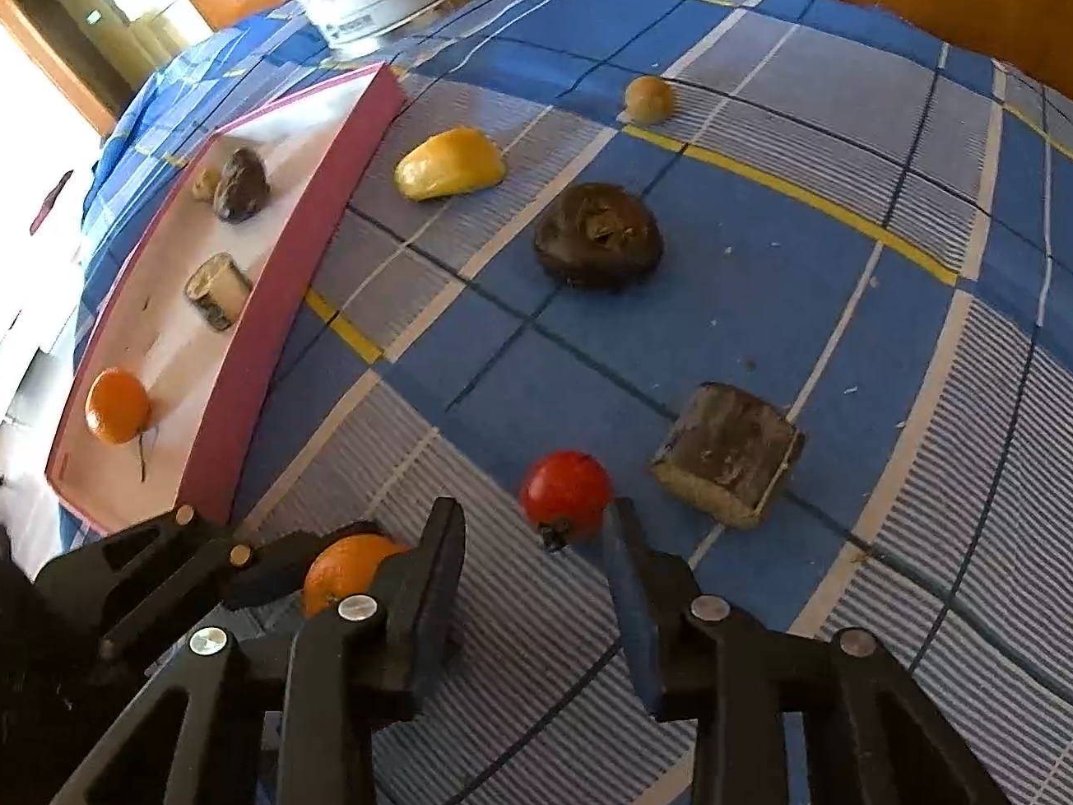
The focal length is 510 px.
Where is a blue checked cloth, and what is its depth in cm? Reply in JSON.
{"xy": [915, 248], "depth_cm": 15.0}
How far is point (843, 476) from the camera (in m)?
0.13
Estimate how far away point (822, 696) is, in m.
0.06
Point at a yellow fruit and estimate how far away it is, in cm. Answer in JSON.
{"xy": [458, 160], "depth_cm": 20.4}
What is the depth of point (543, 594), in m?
0.14
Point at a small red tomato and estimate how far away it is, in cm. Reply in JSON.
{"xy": [568, 486], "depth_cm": 13.2}
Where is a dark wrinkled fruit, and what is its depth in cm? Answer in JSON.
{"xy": [595, 238], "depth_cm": 16.6}
